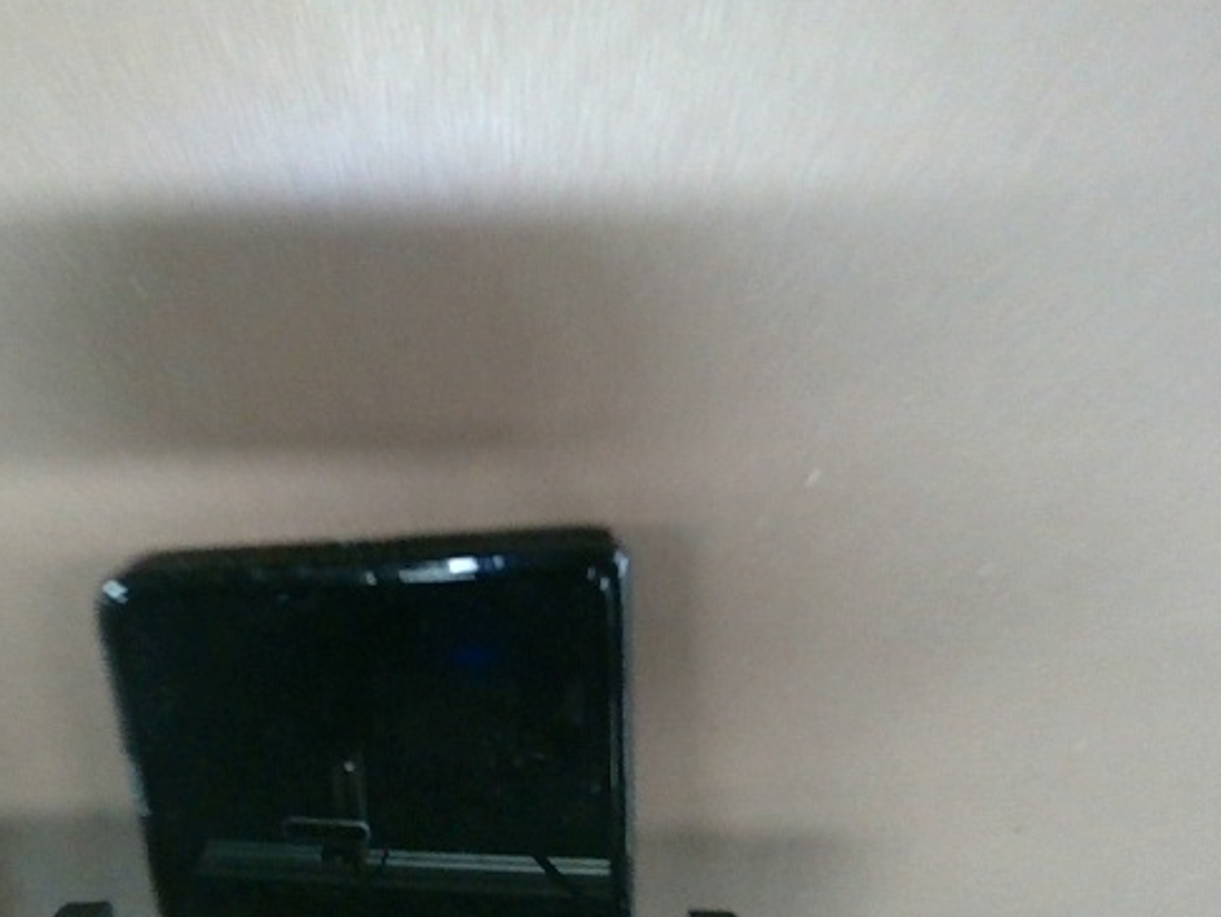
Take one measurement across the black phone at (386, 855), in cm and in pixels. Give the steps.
Real size ≈ 7.0 cm
Opposite edges: (150, 858), (632, 852)
Size in the image = sqrt((632 - 150)^2 + (858 - 852)^2) = 482 px
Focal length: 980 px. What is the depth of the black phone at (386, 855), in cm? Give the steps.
Distance = focal length * real size / size in the image = 980 * 7.0 / 482 = 14.2 cm
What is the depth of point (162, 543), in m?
0.134
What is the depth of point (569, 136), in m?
0.115
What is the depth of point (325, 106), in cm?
11.4
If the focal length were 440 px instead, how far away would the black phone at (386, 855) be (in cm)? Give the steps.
Distance = focal length * real size / size in the image = 440 * 7.0 / 482 = 6.4 cm
